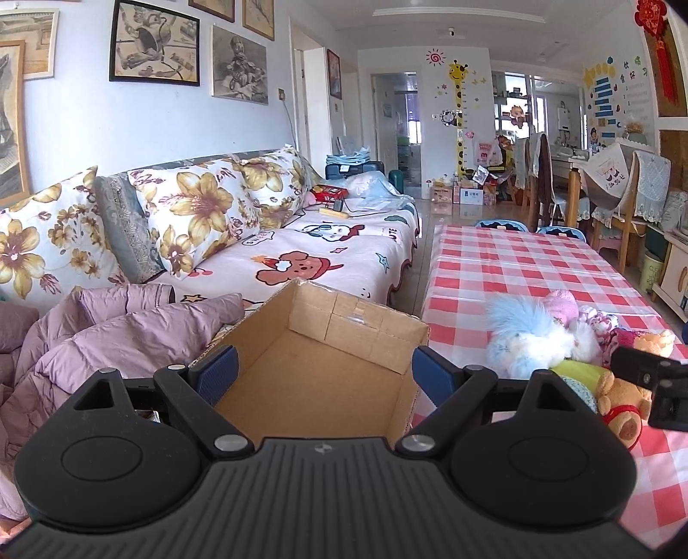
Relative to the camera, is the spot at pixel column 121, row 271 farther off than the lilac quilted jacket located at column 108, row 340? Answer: yes
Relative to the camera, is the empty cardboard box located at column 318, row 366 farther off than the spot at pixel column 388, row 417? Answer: yes
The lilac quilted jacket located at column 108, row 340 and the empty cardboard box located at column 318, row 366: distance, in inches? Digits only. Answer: 12.0
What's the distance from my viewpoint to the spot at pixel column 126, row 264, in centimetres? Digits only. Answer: 87.4
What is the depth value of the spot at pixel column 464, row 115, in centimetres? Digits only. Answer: 360.3
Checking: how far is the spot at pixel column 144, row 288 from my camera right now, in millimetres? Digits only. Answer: 544
